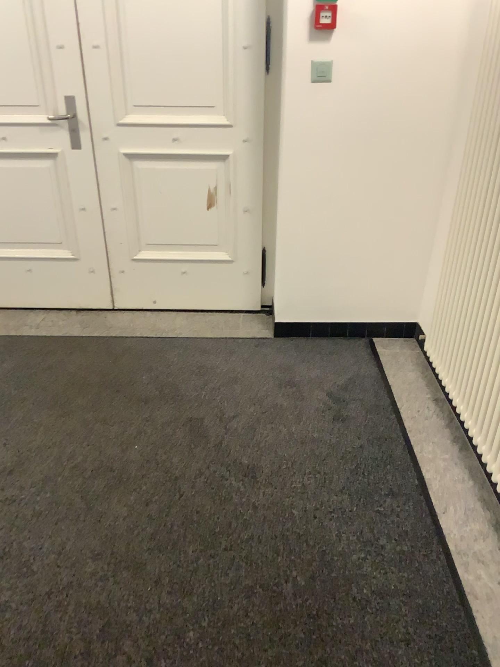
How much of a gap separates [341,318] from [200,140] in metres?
1.16

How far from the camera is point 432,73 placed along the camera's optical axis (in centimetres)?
235

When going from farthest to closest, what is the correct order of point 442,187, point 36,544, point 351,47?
point 442,187 → point 351,47 → point 36,544

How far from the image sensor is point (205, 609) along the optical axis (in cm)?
156

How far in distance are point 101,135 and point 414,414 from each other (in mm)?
1991

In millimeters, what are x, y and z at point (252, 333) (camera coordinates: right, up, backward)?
(20, -39, -2986)

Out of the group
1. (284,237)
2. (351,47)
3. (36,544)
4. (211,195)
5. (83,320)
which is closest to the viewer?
(36,544)

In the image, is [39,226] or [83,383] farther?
[39,226]

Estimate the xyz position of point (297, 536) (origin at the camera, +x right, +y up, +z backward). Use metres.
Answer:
(0.15, -0.68, -1.78)

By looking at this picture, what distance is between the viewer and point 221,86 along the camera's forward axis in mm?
2646

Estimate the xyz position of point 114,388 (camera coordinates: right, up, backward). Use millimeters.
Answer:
(-615, -284, -2533)

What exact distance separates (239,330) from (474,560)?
166 cm

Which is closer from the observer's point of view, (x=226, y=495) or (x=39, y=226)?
(x=226, y=495)

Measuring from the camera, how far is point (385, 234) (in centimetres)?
269

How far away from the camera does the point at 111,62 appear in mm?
2605

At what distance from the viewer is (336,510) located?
1.88m

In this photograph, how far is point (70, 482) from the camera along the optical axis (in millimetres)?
1996

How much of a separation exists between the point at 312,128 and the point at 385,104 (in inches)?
12.9

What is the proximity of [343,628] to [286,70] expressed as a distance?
6.85 ft

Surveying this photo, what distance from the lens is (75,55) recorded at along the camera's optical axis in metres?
2.59

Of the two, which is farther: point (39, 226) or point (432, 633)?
point (39, 226)

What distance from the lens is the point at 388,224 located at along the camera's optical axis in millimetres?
2662

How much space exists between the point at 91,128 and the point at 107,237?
0.56 m
